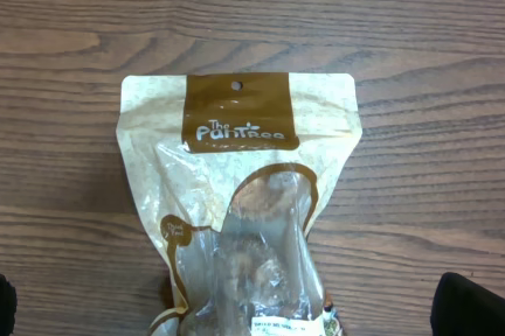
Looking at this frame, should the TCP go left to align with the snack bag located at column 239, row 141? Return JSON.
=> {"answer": false}
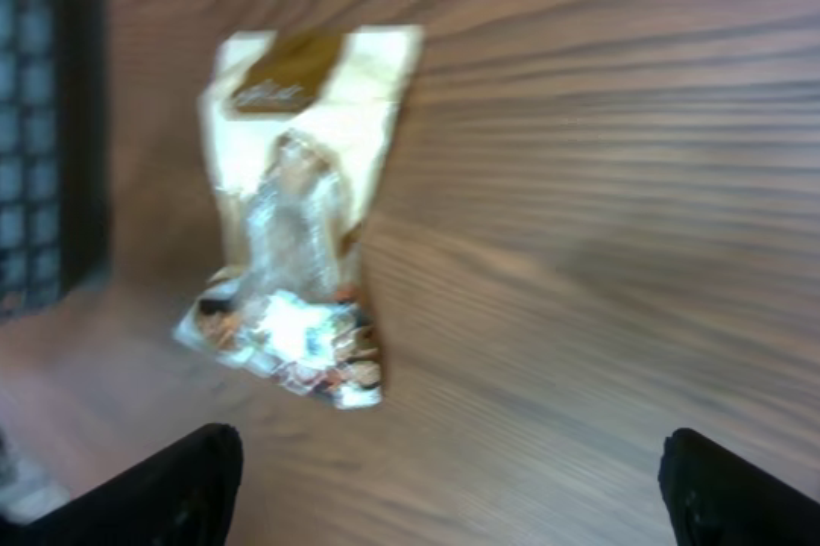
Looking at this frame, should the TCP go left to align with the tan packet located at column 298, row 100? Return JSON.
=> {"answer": true}
